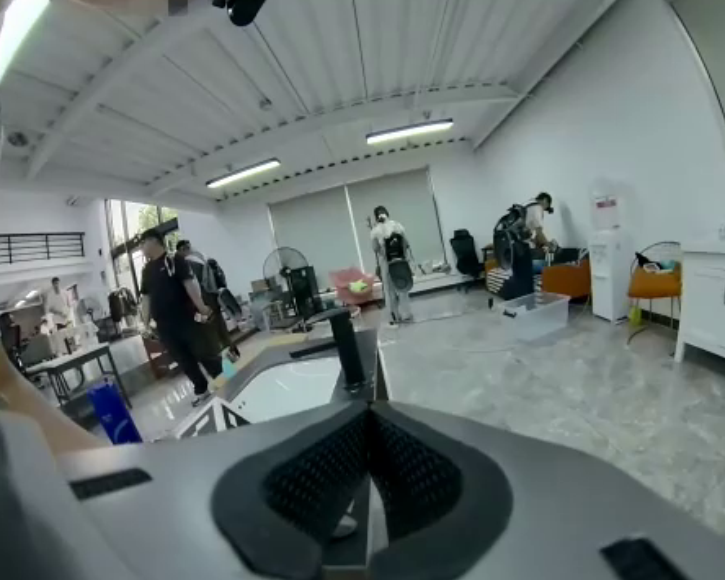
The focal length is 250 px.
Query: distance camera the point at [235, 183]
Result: 4.05 meters
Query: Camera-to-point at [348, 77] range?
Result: 2.02 meters
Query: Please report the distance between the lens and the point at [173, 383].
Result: 2.69 meters
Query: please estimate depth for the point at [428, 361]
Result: 2.10 meters
